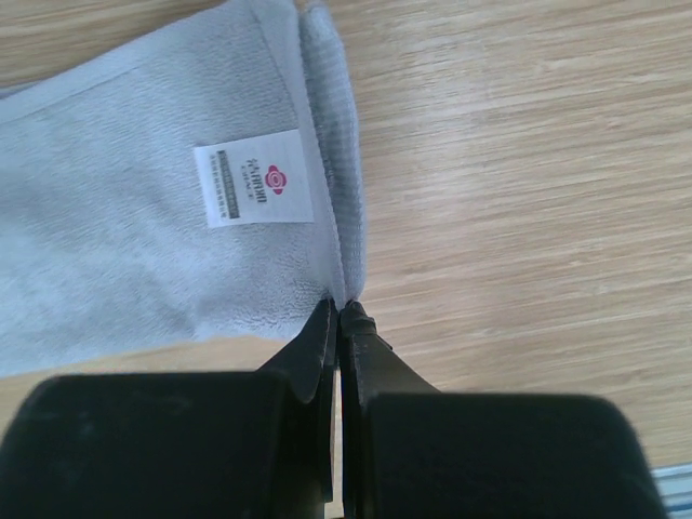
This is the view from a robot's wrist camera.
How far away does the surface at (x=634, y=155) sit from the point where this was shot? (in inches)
7.4 in.
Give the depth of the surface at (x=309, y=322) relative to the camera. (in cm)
11.9 cm.
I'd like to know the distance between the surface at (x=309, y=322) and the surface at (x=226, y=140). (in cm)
7.7 cm.
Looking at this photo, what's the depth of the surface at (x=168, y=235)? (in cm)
16.9 cm.
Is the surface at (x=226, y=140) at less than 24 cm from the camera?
Yes.
